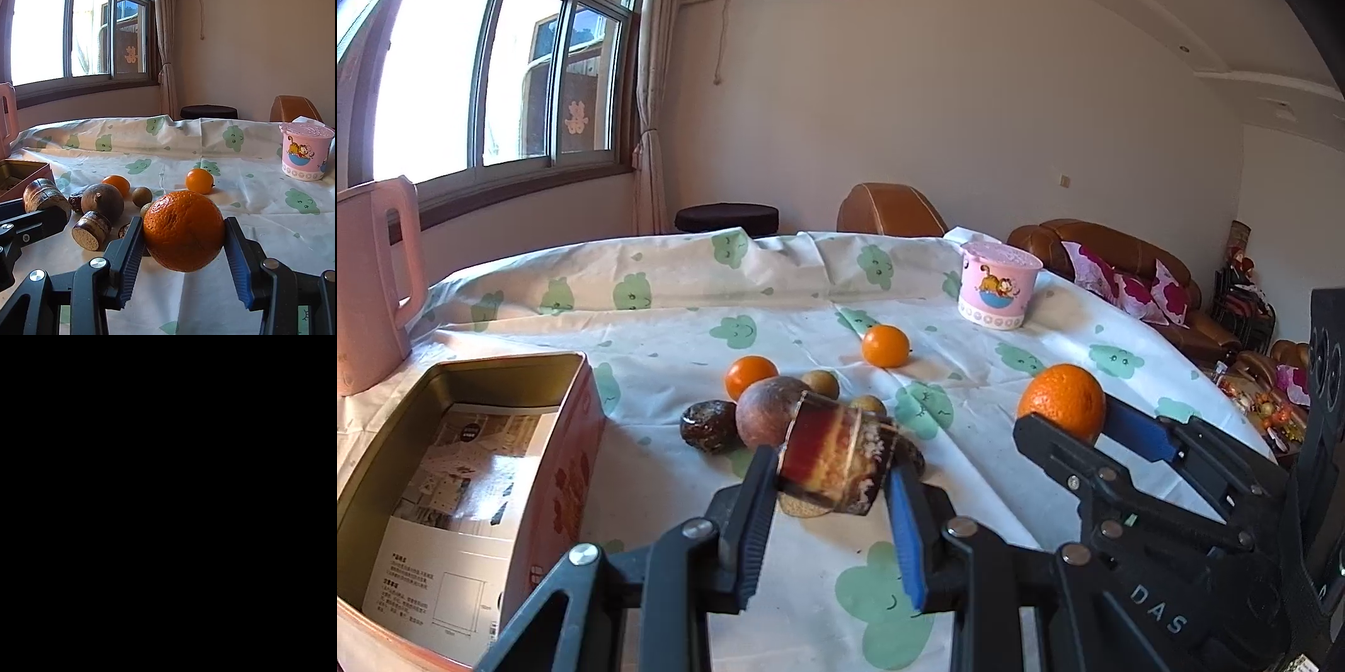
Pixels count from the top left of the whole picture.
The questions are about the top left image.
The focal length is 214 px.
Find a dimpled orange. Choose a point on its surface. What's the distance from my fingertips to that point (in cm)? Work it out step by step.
Where the fingertips would meet: pixel (184, 225), depth ≈ 12.9 cm
Dimpled orange: pixel (184, 230), depth ≈ 9.9 cm
Ahead = object depth - fingertip depth = 9.9 - 12.9 = -3.0 cm
Right of the fingertips ≈ 0.0 cm
Down from the fingertips ≈ -0.6 cm
Straight-line distance = √(ahead² + right² + down²) = √((-3.0)² + 0.0² + (-0.6)²) = 3.1 cm
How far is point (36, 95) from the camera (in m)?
1.105
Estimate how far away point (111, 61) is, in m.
1.750
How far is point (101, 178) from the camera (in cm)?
33.0
